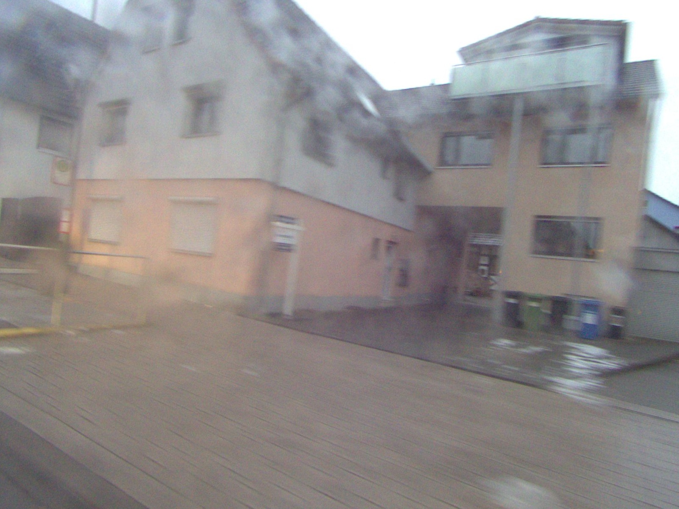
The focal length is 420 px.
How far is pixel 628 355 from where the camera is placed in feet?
29.8

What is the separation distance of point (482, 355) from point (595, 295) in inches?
292

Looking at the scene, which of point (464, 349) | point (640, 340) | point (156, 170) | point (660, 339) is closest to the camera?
point (464, 349)

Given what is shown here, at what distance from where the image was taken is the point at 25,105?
1653 centimetres

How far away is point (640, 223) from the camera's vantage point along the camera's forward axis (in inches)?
475

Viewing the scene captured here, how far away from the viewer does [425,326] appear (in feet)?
34.0

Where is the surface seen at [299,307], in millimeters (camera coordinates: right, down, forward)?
(-979, 1277, 10474)

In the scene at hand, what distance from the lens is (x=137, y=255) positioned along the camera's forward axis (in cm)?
1148

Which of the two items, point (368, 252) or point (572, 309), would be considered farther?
point (368, 252)

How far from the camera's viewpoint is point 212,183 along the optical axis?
994 centimetres

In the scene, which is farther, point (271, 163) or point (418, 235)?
point (418, 235)

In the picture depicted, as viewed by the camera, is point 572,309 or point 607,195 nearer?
point 572,309

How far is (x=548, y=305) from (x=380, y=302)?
5449 millimetres

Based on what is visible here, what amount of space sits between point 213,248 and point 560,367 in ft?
24.8

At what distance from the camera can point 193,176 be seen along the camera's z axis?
10.3 m

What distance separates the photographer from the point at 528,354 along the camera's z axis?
804cm

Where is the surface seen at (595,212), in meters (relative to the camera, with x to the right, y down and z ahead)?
(8.01, -1.28, 12.74)

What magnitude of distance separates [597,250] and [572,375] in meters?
7.78

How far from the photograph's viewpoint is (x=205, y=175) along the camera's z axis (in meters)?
10.0

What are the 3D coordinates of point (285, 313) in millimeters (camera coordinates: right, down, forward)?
(-1268, 1353, 9978)

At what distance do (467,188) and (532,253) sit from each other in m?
3.19

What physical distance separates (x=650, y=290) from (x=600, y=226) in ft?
9.11

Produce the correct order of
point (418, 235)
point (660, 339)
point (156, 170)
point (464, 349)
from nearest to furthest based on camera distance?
point (464, 349) < point (156, 170) < point (660, 339) < point (418, 235)
